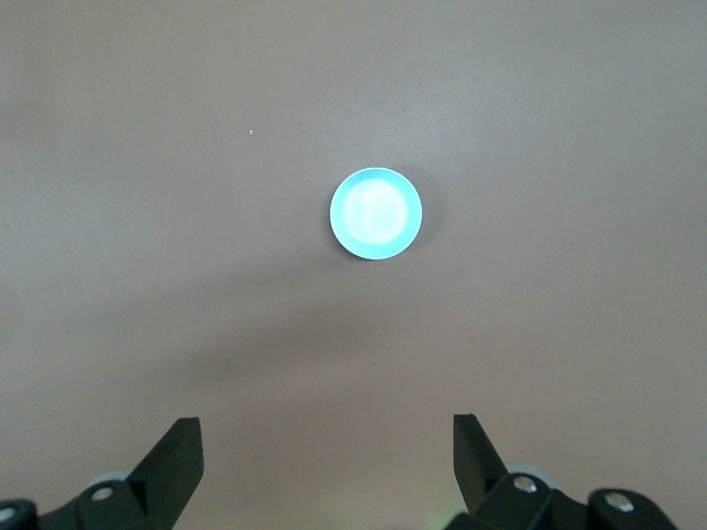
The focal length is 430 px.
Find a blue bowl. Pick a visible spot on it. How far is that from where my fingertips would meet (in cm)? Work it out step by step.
Where the fingertips would meet: at (328, 422), depth ~ 16.4 cm
Blue bowl: at (376, 212), depth ~ 59.8 cm
Ahead = object depth - fingertip depth = 59.8 - 16.4 = 43.4 cm
Right of the fingertips ~ 3.8 cm
Down from the fingertips ~ -13.5 cm
Total distance = sqrt(ahead**2 + right**2 + down**2) = sqrt(43.4**2 + 3.8**2 + (-13.5)**2) = 45.6 cm
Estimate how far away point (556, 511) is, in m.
0.099
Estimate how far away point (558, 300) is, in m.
0.625
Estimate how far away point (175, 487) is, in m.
0.128
